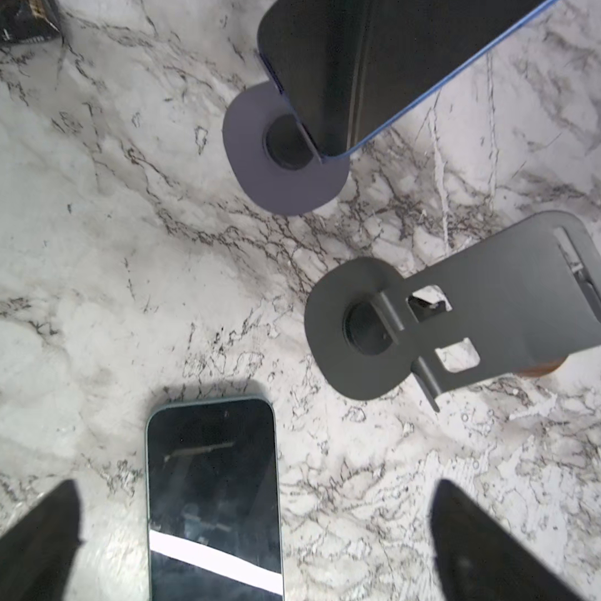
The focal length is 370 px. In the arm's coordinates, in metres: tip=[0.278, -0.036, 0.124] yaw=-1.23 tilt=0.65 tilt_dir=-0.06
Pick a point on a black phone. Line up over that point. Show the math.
Black phone: at (209, 442)
Going straight down, the gripper lands at: (190, 413)
Error right in the image ~ 0.010 m
Error up in the image ~ -0.015 m
Image right, in the arm's axes = (cos(yaw), sin(yaw)) = (cos(-1.23), sin(-1.23)) = (0.334, -0.942)
Image up, in the arm's axes = (-sin(yaw), cos(yaw)) = (0.942, 0.334)
Move = error right * image right + error up * image up = 0.010 * (0.334, -0.942) + (-0.015) * (0.942, 0.334) = (-0.011, -0.014) m
Goal = tip + move = (0.278, -0.036) + (-0.011, -0.014) = (0.267, -0.050) m
Length of the move = sqrt((-0.011)**2 + (-0.014)**2) = 0.018 m
Lined up already (within 0.02 m)? 0.018 < 0.02, so yes
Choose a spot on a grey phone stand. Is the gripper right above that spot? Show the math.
Grey phone stand: at (531, 303)
Going straight down, the gripper lands at: (190, 413)
Error right in the image ~ 0.125 m
Error up in the image ~ 0.050 m
Image right, in the arm's axes = (cos(yaw), sin(yaw)) = (cos(-1.23), sin(-1.23)) = (0.334, -0.942)
Image up, in the arm's axes = (-sin(yaw), cos(yaw)) = (0.942, 0.334)
Move = error right * image right + error up * image up = 0.125 * (0.334, -0.942) + 0.050 * (0.942, 0.334) = (0.089, -0.101) m
Goal = tip + move = (0.278, -0.036) + (0.089, -0.101) = (0.367, -0.137) m
Length of the move = sqrt(0.089**2 + (-0.101)**2) = 0.135 m
Lined up (within 0.02 m)? 0.135 >= 0.02, so no
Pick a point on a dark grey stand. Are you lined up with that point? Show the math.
Dark grey stand: at (290, 183)
Going straight down, the gripper lands at: (190, 413)
Error right in the image ~ 0.060 m
Error up in the image ~ 0.126 m
Image right, in the arm's axes = (cos(yaw), sin(yaw)) = (cos(-1.23), sin(-1.23)) = (0.334, -0.942)
Image up, in the arm's axes = (-sin(yaw), cos(yaw)) = (0.942, 0.334)
Move = error right * image right + error up * image up = 0.060 * (0.334, -0.942) + 0.126 * (0.942, 0.334) = (0.139, -0.014) m
Goal = tip + move = (0.278, -0.036) + (0.139, -0.014) = (0.417, -0.050) m
Length of the move = sqrt(0.139**2 + (-0.014)**2) = 0.140 m
Lined up (within 0.02 m)? 0.140 >= 0.02, so no
